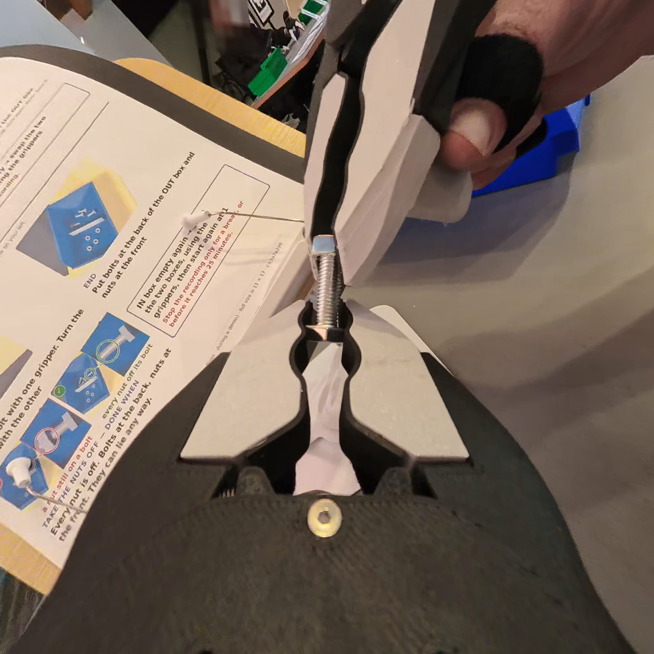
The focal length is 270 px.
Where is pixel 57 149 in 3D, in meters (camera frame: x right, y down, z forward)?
(-0.198, -0.131, 0.202)

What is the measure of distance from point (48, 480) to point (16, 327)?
100 millimetres

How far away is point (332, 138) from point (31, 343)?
225 mm

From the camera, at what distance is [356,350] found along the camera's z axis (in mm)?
95

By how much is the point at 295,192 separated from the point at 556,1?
0.476 feet

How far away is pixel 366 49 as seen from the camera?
115mm

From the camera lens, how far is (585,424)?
0.608 ft

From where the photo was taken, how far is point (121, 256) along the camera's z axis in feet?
0.624

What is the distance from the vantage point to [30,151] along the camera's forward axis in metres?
0.202

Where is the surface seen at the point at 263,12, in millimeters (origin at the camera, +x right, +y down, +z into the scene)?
(-629, -3135, 2731)

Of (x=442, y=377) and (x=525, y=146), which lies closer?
(x=442, y=377)

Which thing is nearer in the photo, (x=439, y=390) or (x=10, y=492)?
(x=439, y=390)

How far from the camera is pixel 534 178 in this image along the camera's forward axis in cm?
28.3

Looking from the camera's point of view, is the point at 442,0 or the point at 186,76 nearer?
the point at 442,0

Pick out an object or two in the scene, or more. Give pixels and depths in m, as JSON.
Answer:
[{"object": "silver bolt", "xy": [327, 286], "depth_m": 0.109}, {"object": "nut", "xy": [323, 246], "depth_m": 0.109}, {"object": "grey table", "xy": [530, 318], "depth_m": 0.235}, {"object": "printed instruction sheet", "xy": [141, 247], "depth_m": 0.191}]

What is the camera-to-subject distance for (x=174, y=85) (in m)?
0.212

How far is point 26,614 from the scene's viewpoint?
243.4 centimetres

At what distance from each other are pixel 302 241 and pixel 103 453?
0.592ft
